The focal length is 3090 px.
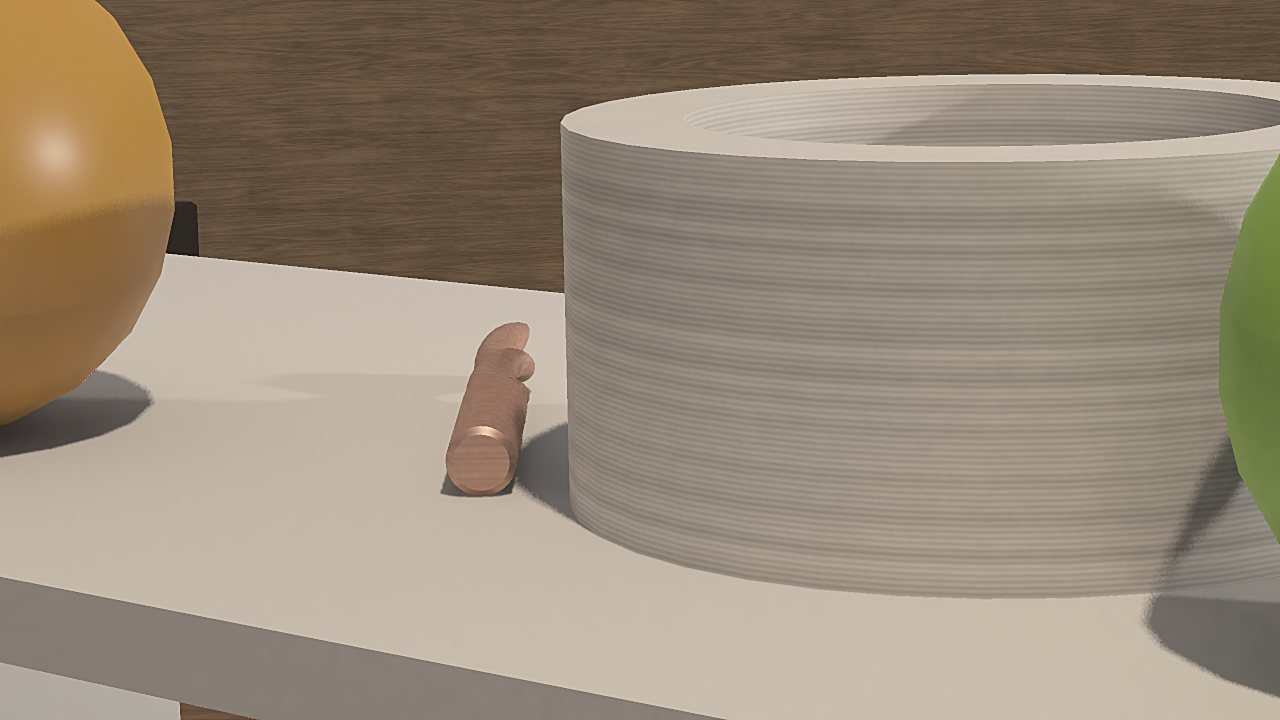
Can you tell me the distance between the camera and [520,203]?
3.968m

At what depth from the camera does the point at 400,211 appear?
3952mm

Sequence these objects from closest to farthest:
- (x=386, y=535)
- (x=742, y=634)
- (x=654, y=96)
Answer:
(x=742, y=634) < (x=386, y=535) < (x=654, y=96)

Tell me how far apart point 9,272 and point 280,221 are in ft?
11.666

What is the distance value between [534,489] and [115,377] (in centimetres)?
11.0

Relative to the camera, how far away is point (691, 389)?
350 millimetres

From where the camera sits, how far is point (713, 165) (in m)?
0.343

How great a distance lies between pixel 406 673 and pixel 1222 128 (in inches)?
5.64

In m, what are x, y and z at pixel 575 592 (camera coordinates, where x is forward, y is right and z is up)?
(0.344, -0.007, -0.026)

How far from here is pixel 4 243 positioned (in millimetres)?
404

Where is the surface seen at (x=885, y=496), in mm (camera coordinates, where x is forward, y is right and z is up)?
(339, 27, -15)

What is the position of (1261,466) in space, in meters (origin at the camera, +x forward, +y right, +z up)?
(0.298, 0.060, -0.010)

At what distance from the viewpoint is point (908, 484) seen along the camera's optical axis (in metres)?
0.338

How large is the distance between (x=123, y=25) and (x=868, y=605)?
11.902 feet

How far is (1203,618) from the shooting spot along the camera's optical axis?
328 millimetres

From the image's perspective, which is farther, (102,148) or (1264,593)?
(102,148)

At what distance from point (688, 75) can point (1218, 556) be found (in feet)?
11.952

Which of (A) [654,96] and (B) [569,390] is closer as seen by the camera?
(B) [569,390]

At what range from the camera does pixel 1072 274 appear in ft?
1.087

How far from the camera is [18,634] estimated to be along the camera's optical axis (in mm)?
356

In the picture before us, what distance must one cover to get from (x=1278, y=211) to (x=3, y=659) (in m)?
0.157

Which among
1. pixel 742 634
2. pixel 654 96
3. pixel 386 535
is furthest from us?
pixel 654 96
